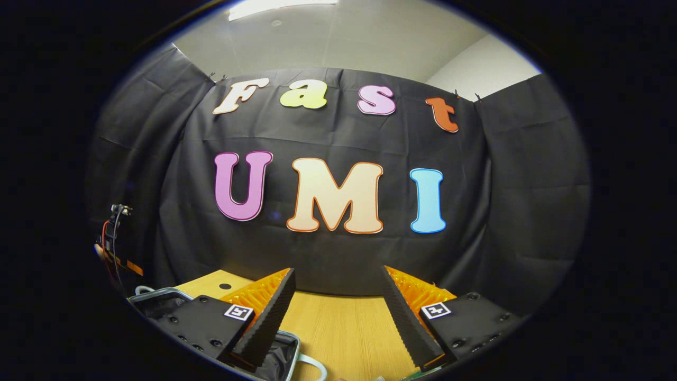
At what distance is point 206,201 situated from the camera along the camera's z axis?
0.580 meters

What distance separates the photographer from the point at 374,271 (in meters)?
0.618

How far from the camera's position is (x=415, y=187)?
2.221 ft

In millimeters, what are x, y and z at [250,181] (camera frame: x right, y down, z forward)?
(-340, -61, 598)

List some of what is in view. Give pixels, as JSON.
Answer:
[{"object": "bare counter", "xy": [343, 328]}]

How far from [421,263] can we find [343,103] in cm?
92.1

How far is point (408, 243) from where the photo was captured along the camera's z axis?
2.096ft

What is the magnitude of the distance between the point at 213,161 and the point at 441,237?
1.113m

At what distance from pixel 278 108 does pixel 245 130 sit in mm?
202

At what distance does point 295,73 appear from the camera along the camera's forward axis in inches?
28.94

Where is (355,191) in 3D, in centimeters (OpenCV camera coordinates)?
(6.6, -1.6, 65.1)

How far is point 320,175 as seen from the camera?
639 mm

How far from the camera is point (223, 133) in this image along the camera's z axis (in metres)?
0.629

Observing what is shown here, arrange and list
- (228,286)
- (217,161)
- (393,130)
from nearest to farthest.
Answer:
(228,286), (217,161), (393,130)

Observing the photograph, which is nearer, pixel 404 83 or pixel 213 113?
pixel 213 113

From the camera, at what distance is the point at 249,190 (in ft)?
1.949

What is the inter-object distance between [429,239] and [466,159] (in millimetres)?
532

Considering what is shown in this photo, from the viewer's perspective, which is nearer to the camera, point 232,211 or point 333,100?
point 232,211
